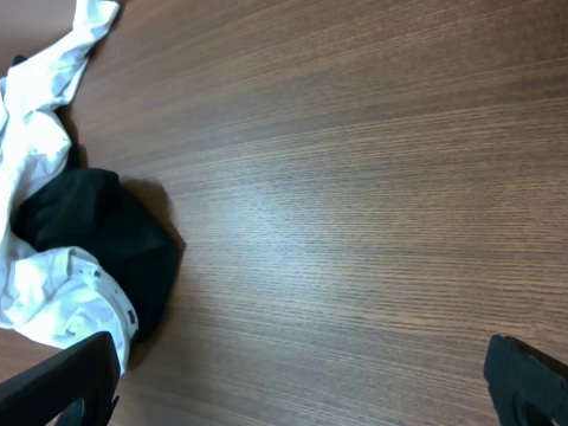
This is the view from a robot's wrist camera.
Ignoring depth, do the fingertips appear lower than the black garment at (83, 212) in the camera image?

Yes.

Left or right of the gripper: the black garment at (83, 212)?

Left.

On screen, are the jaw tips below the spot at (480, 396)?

No.

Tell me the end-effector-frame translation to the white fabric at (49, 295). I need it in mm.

Left 248 millimeters; down 150 millimeters; forward 221 millimeters.

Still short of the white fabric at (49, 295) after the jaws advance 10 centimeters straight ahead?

Yes.

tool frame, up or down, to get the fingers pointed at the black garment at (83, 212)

Down.

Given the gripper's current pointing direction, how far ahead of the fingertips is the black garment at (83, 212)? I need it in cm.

Approximately 27.0 centimeters.

